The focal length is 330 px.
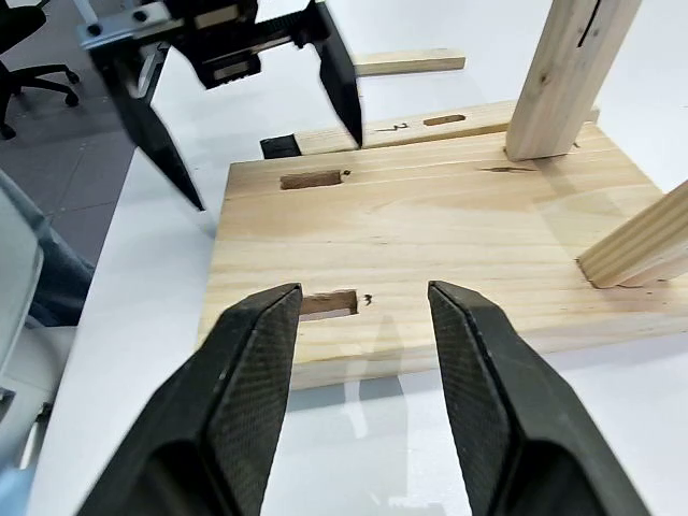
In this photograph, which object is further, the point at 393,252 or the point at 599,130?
the point at 599,130

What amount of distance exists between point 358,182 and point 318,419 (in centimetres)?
12.7

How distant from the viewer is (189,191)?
0.166 metres

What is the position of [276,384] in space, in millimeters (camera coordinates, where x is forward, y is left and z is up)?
(79, 19, -27)

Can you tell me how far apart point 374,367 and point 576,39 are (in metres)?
0.173

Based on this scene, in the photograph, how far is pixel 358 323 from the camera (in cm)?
13.9

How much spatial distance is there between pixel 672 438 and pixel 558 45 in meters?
0.176

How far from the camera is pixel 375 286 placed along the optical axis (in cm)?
14.8

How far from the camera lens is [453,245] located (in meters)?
0.159

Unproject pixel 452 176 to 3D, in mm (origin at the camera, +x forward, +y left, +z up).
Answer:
(188, -56, 56)

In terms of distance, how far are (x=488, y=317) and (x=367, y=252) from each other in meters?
0.095

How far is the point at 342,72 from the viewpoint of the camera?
17.6 centimetres

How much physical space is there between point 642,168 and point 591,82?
108 mm

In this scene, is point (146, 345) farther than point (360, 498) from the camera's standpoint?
Yes

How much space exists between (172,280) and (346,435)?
129mm

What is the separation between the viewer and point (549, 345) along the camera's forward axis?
0.147 meters

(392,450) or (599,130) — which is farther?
(599,130)

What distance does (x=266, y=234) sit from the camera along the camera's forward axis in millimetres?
169

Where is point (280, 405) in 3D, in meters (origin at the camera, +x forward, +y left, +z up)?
(0.082, 0.019, -0.033)

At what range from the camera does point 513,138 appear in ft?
0.622

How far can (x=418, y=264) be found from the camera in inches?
6.04
